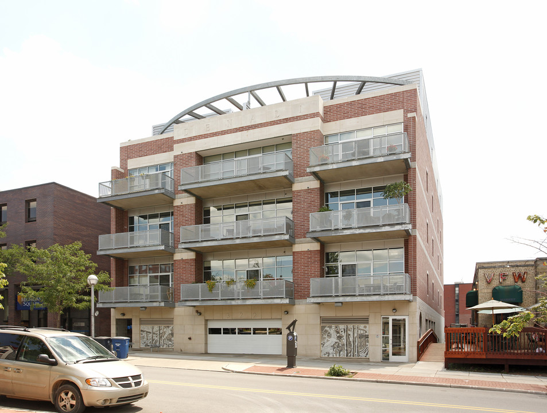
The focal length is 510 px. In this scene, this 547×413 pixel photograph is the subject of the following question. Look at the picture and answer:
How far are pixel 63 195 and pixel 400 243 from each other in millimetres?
25065

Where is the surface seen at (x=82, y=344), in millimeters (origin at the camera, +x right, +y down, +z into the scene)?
(-4221, 3058, 11273)

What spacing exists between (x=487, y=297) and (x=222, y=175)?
15993 millimetres

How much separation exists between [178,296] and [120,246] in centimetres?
480

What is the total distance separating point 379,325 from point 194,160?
14460 millimetres

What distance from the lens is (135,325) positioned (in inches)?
1249

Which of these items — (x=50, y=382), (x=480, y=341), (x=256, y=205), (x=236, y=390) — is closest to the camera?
(x=50, y=382)

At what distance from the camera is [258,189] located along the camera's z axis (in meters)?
29.1

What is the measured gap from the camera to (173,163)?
32219mm

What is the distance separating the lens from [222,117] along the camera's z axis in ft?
99.5

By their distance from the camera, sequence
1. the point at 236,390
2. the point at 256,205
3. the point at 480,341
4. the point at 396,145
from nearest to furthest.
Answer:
the point at 236,390 → the point at 480,341 → the point at 396,145 → the point at 256,205

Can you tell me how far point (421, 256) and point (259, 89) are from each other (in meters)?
14.1

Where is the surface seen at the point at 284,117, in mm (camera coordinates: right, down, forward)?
(608, -4941, 28359)

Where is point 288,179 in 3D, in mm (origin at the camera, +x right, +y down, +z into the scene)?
(827, -1425, 27172)

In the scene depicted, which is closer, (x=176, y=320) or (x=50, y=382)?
(x=50, y=382)

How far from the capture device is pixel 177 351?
97.3 feet

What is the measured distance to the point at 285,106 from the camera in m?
28.4

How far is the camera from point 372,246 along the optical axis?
26.0 metres

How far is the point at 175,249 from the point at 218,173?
564 cm

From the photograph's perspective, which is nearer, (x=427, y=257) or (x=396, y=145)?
(x=396, y=145)

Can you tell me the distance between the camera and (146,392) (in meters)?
10.5

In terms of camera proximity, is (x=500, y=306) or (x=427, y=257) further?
(x=427, y=257)

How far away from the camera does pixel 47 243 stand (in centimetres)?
3581
